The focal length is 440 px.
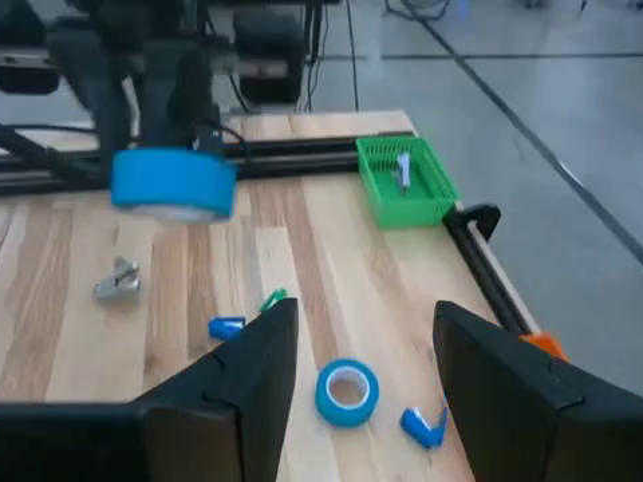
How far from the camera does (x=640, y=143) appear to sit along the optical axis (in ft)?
8.243

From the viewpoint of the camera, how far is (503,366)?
0.236 feet

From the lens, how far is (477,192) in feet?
6.813

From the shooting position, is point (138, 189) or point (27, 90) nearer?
point (138, 189)

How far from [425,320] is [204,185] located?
0.369 m

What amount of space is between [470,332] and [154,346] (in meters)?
0.439

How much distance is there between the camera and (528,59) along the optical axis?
3245 mm

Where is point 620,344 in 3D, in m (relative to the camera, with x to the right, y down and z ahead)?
(1.073, 0.372, 1.533)

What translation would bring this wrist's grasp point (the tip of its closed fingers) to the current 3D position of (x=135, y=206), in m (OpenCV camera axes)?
(-0.101, -0.035, 0.101)

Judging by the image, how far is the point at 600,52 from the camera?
11.354 ft

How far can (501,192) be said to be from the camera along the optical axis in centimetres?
209.2

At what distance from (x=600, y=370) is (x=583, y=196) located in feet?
3.288

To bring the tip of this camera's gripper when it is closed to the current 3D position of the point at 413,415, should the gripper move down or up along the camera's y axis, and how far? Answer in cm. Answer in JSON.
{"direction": "down", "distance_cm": 14.8}

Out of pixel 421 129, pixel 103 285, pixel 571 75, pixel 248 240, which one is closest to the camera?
pixel 103 285

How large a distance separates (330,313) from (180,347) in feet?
0.554

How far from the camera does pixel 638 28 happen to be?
12.745ft

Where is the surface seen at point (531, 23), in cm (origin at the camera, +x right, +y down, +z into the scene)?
(185.6, -192.5, 380.8)

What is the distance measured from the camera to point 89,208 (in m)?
0.595

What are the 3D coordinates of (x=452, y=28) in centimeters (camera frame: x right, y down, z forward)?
(107.7, -175.0, 356.3)

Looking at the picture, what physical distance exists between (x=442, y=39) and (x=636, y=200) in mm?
1965

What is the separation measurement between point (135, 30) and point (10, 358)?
37.3cm

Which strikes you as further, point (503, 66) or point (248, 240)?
point (503, 66)

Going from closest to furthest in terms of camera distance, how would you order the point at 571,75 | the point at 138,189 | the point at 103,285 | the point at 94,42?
1. the point at 138,189
2. the point at 94,42
3. the point at 103,285
4. the point at 571,75

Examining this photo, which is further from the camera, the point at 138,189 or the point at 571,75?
the point at 571,75

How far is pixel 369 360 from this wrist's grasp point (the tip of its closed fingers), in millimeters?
378

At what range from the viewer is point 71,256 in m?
0.535

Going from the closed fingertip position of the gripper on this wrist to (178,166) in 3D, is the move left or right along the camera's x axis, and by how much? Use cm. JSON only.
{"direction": "left", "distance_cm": 7.9}
